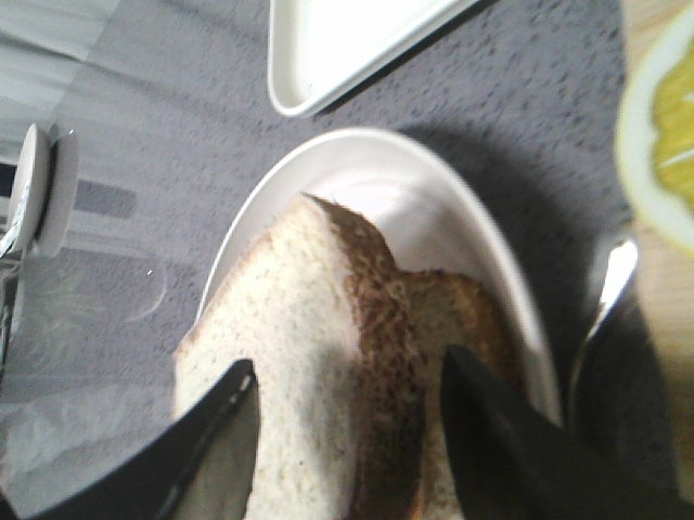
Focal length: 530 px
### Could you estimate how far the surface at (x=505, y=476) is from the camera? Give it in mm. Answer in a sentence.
The camera is separated from the surface at (x=505, y=476) by 75 millimeters.

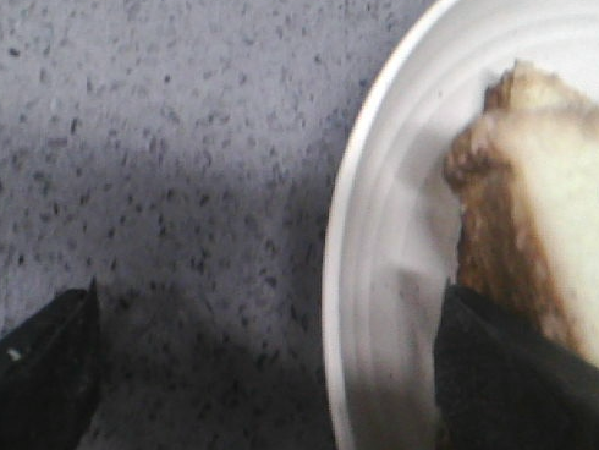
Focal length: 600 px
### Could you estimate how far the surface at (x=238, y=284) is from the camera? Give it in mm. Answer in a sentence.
The camera is separated from the surface at (x=238, y=284) by 137 millimeters.

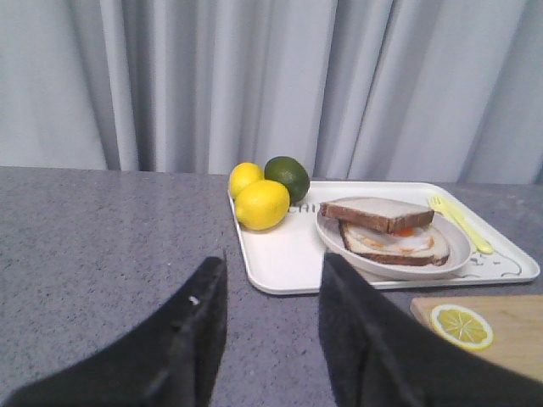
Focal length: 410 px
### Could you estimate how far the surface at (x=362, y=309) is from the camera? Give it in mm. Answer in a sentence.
The camera is separated from the surface at (x=362, y=309) by 85 millimeters.

